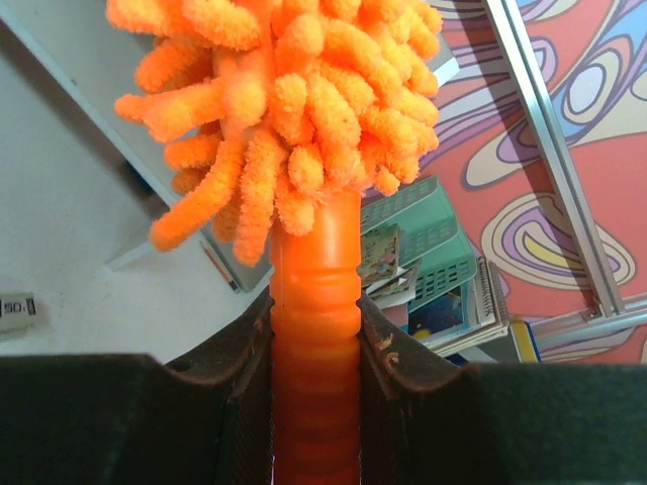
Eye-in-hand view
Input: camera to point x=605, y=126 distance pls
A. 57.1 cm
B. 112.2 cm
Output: A
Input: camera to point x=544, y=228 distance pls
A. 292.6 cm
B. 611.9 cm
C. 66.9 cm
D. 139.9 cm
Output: C
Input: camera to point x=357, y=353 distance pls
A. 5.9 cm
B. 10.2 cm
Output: B
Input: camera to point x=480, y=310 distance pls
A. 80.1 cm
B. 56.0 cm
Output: B
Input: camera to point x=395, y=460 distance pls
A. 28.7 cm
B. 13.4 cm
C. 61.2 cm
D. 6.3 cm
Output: D
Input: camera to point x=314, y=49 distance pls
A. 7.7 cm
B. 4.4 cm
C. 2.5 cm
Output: A
